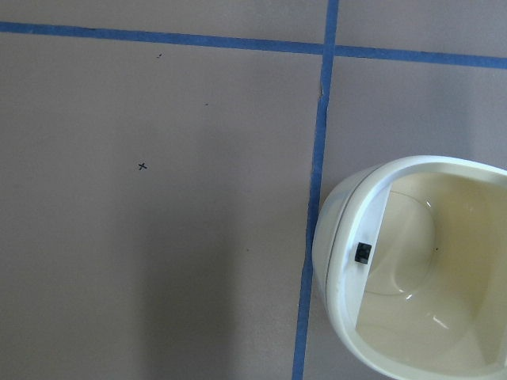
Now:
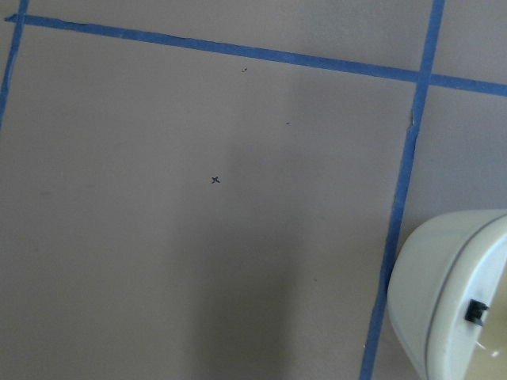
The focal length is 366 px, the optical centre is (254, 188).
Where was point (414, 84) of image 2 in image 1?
[320, 56]
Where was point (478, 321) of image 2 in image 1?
[365, 261]
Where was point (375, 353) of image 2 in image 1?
[308, 310]
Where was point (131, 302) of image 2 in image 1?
[73, 294]
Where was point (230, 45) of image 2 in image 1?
[143, 32]
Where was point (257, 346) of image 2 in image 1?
[200, 318]
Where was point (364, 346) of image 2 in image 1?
[298, 305]
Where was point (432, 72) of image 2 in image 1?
[336, 43]
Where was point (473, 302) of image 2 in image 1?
[360, 245]
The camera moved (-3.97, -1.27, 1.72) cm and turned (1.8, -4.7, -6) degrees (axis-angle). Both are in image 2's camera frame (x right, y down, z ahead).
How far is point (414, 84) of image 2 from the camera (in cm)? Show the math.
Same point in image 1: (320, 56)
Lens distortion: small
With the camera's turn undone = (320, 56) rotated by (-1.8, 4.7, 6) degrees = (364, 76)
Shift in x = 364 - 414 = -50 px
Pixels from centre = 364 - 254 = 110 px
Depth = (focal length · move right - pixels from centre · move ahead) / shift = (366 · (-3.97) - 110 · 1.72) / (-50) = (-1453.02 - 189.2) / (-50) = -1642.22 / (-50) = 32.8 cm
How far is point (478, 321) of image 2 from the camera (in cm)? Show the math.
Same point in image 1: (365, 261)
Lens distortion: small
With the camera's turn undone = (365, 261) rotated by (-1.8, 4.7, 6) degrees = (390, 289)
Shift in x = 390 - 478 = -88 px
Pixels from centre = 390 - 254 = 136 px
Depth = (focal length · move right - pixels from centre · move ahead) / shift = (366 · (-3.97) - 136 · 1.72) / (-88) = (-1453.02 - 233.92) / (-88) = -1686.94 / (-88) = 19.2 cm
